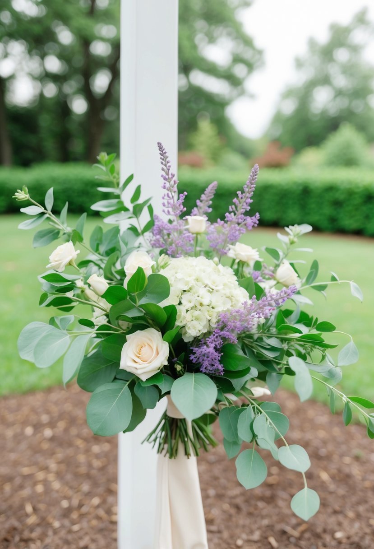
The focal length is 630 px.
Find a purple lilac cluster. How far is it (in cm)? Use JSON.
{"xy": [173, 210], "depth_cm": 91.1}
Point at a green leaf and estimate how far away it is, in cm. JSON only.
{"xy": [74, 357], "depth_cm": 75.4}
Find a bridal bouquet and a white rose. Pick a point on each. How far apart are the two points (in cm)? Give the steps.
Bridal bouquet: at (185, 324), depth: about 83.7 cm
White rose: at (144, 353), depth: about 79.2 cm
Difference across the image: about 6.1 cm
Depth difference = 83.7 - 79.2 = 4.5 cm
Straight-line distance = sqrt(difference across the image^2 + depth difference^2) = sqrt(6.1^2 + 4.5^2) = 7.6 cm
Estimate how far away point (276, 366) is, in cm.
89.5
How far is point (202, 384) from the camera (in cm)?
76.3
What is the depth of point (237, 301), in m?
0.85
